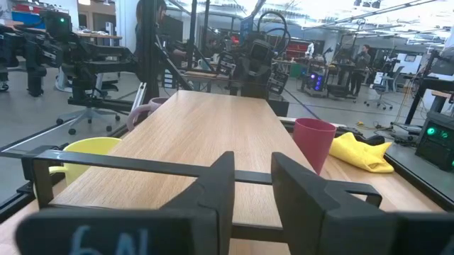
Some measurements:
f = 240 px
### need to line the fingers up with the red cup, which way, left or right?
a) right b) left
a

### How much more forward travel do the fingers need to be level with the red cup?
a) 6.4 in b) 22.0 in c) 3.5 in d) 11.9 in
d

